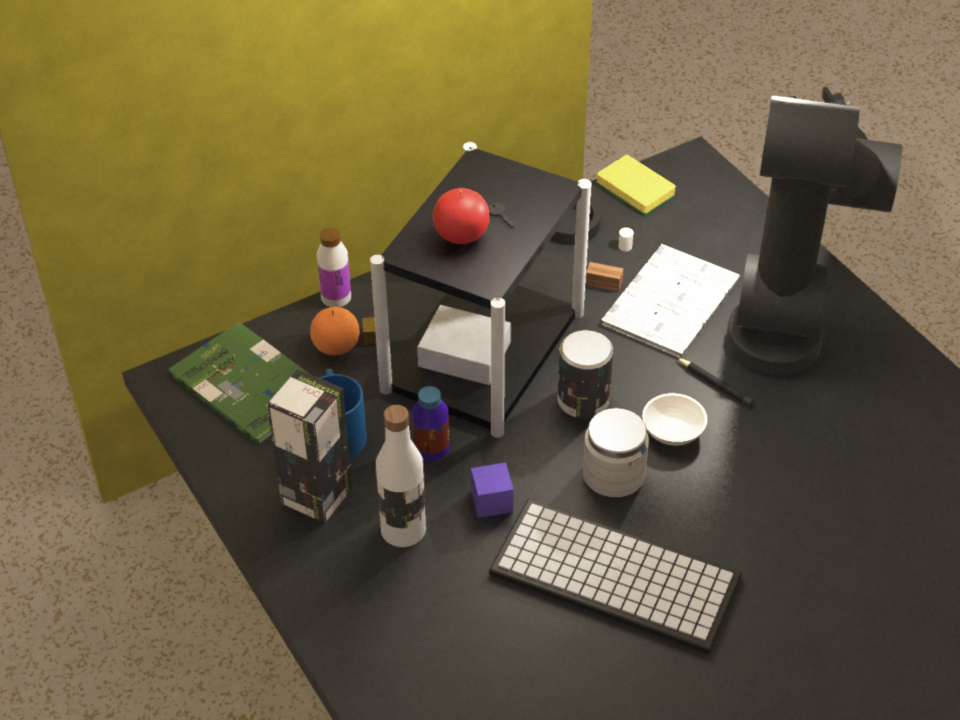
### Is the block at (604, 276) nearer than 1 m to the camera or not? (yes/no)
No.

### what is distance of the surface at (184, 39) to the camera
Give it in m.
2.50 m.

### Guess how far the box at (459, 344) is from the lens. Give it in m.
2.33 m.

### What's the distance to the surface at (276, 341) from the camera position? Give it in m.
2.42 m.

### Can you tell me which is farther away, the surface at (593, 626) or the surface at (685, 329)?
The surface at (685, 329).

### What's the range from the camera to the bowl at (674, 419)? Give it in m.
2.31 m.

### Estimate the real-world distance between the bowl at (674, 419) and the block at (604, 276). Give it in m.
0.28 m.

